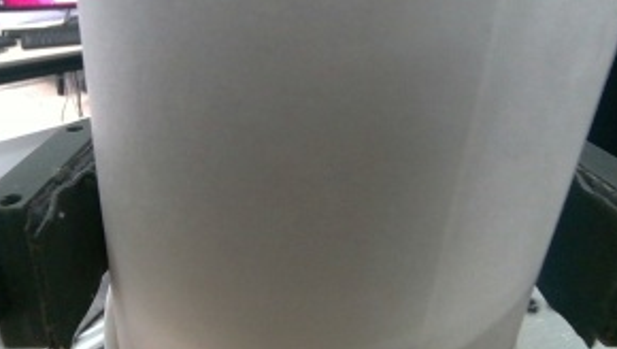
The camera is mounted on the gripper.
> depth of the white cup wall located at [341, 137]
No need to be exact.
48 mm
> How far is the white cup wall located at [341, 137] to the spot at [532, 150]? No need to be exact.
24 mm
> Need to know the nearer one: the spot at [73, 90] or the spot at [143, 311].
The spot at [143, 311]
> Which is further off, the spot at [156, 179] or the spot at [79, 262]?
The spot at [79, 262]
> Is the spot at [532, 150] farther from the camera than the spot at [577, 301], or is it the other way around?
The spot at [577, 301]
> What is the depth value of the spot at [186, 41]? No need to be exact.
45 mm
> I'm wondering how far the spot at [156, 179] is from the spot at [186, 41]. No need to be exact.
18 mm
